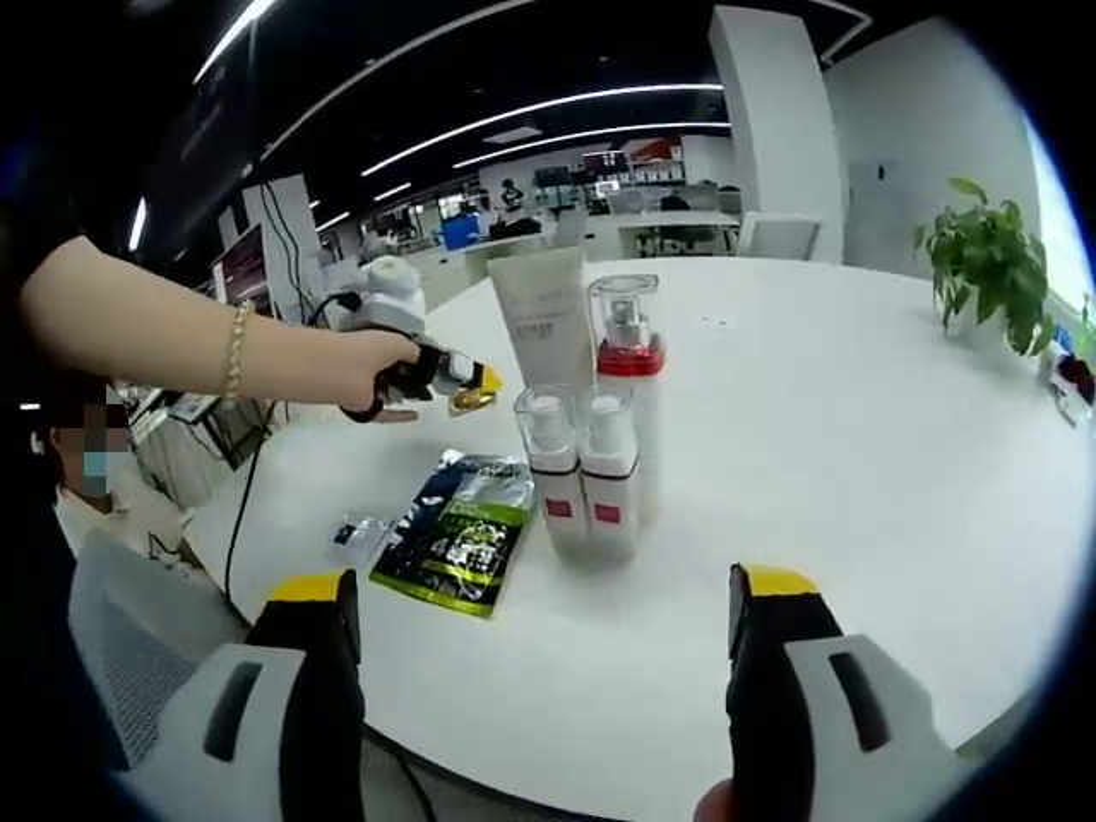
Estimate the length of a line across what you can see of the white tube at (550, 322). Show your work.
Actual span ≈ 5.0 cm
Edges: (505, 327), (585, 319)
Span in pixels = √((585 - 505)² + (327 - 319)²) = 80 px
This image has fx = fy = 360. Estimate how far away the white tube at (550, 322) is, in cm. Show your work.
Distance = focal length × actual span / span in pixels = 360 × 5.0 / 80 = 22.5 cm
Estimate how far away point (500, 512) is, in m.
0.284
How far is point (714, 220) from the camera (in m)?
2.117
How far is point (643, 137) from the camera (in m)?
4.418
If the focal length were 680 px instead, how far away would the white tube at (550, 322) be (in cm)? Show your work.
Distance = focal length × actual span / span in pixels = 680 × 5.0 / 80 = 42.5 cm
